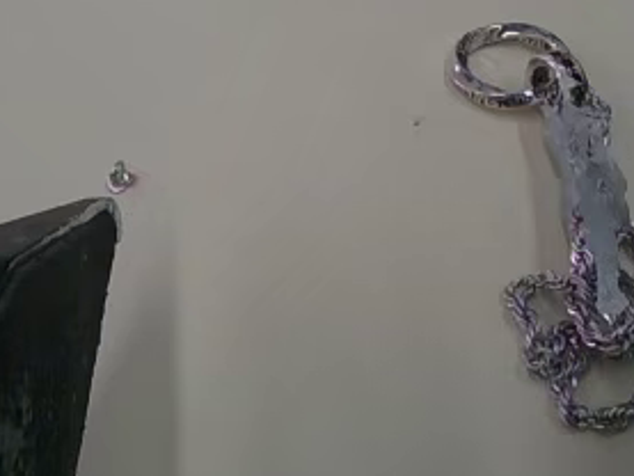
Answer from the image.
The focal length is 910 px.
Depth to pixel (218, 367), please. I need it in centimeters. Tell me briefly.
The depth at pixel (218, 367) is 11.4 cm.
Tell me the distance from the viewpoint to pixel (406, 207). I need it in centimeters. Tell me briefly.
In camera coordinates, pixel (406, 207) has a depth of 13.0 cm.
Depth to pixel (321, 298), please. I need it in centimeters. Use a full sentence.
The estimated depth of pixel (321, 298) from the camera is 12.0 cm.
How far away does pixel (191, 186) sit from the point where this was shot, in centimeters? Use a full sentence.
Seen from the camera, pixel (191, 186) lies at a depth of 13.0 cm.
